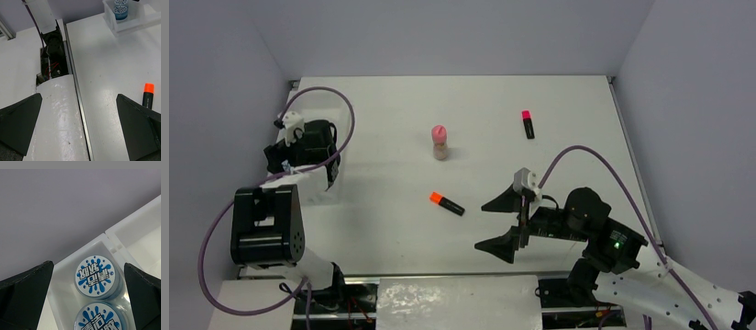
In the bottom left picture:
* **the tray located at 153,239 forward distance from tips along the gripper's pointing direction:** 10 cm
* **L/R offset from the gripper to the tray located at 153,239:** 12 cm to the right
